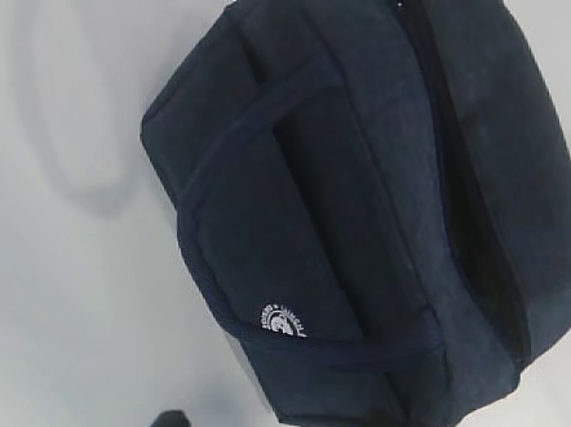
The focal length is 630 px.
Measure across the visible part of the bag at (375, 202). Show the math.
Real span ≈ 19.2 cm
Edge pixels: (192, 275), (561, 130)
Span in the image = √((561 − 192)² + (275 − 130)²) = 396 px
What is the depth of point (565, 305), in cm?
31.7
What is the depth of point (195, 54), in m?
0.34
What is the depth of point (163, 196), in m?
0.41
